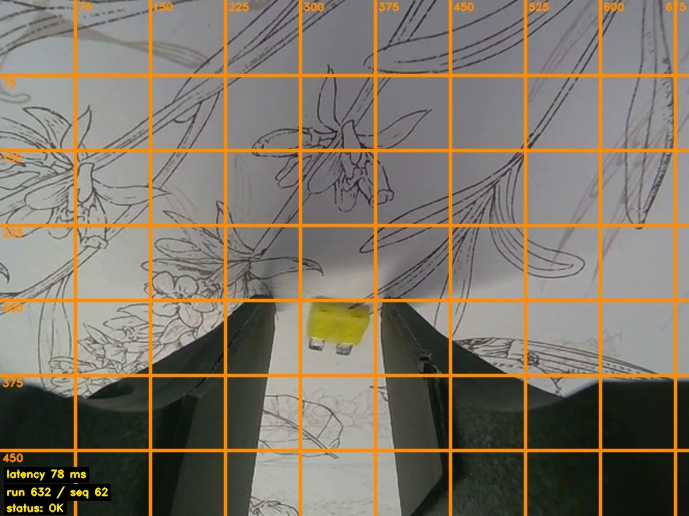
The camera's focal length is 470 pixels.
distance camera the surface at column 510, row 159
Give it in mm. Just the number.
129
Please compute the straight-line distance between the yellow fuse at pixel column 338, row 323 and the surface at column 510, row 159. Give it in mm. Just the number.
72
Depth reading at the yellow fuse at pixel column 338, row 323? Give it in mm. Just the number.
153
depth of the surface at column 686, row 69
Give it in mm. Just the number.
119
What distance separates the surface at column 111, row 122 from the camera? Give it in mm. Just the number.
119
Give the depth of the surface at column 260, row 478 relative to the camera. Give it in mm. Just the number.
197
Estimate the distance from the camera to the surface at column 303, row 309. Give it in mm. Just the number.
153
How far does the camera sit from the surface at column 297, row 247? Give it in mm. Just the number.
141
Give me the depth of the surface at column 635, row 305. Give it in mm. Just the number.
157
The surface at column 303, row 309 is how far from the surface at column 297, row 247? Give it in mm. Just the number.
23
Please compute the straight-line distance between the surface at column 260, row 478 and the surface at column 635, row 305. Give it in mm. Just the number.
158
